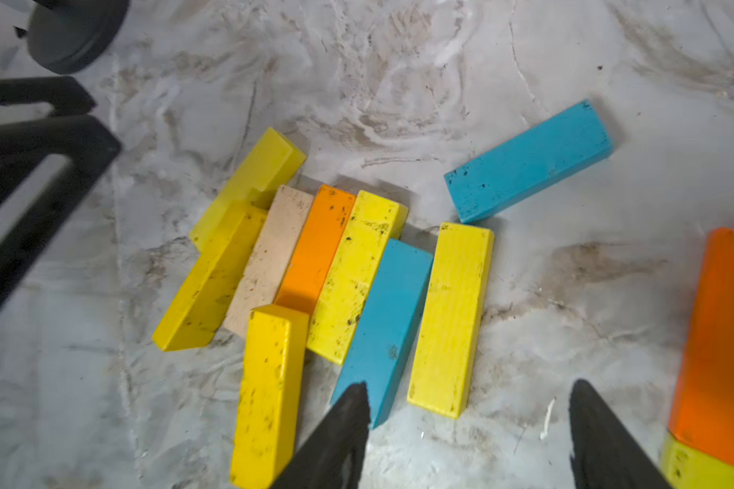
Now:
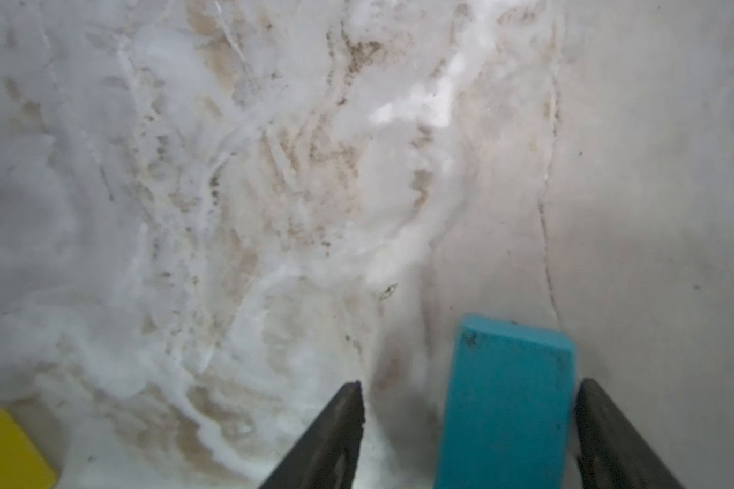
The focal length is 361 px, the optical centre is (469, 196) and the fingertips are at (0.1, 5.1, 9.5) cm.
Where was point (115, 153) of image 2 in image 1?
[327, 33]
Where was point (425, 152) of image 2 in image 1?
[460, 11]
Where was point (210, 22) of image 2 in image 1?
out of view
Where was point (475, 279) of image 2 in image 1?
[481, 55]
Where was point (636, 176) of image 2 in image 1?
[552, 4]
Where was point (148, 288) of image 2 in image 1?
[342, 81]
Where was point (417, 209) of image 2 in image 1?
[456, 33]
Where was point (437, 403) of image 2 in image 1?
[465, 105]
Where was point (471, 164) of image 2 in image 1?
[480, 12]
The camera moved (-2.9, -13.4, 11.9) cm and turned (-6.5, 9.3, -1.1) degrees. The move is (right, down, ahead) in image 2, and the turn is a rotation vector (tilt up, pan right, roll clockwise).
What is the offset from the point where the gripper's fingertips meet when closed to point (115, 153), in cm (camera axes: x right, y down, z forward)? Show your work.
Same point in image 1: (327, 33)
Lens distortion: small, but non-square pixels can throw off triangulation
Depth ≈ 12.1 cm
Right of the camera = (x - centre x) · depth / focal length = (115 - 469) · 12.1 / 361 = -11.9 cm
Down from the camera = (y - centre y) · depth / focal length = (153 - 196) · 12.1 / 361 = -1.4 cm
From the fingertips = (right, down, depth) - fingertips = (-11.9, -1.4, 12.1) - (0.1, 5.1, 9.5) = (-12.0, -6.5, 2.6) cm
Between the fingers? no
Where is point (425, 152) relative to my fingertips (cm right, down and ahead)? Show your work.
Same point in image 1: (460, 11)
Lens distortion: small, but non-square pixels can throw off triangulation
Depth ≈ 11.0 cm
Right of the camera ≈ -1.4 cm
Down from the camera ≈ -1.2 cm
From the fingertips = (right, down, depth) - fingertips = (-1.4, -1.2, 11.0) - (0.1, 5.1, 9.5) = (-1.5, -6.3, 1.5) cm
Between the fingers? no
